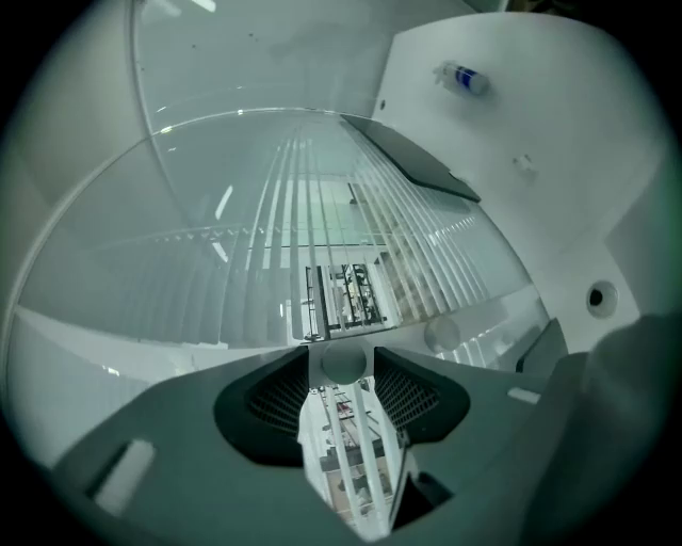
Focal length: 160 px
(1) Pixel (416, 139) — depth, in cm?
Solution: Approximately 48.5 centimeters
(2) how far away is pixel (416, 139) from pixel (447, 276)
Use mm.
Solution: Approximately 607 millimeters
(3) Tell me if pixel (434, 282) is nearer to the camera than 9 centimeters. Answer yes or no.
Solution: No
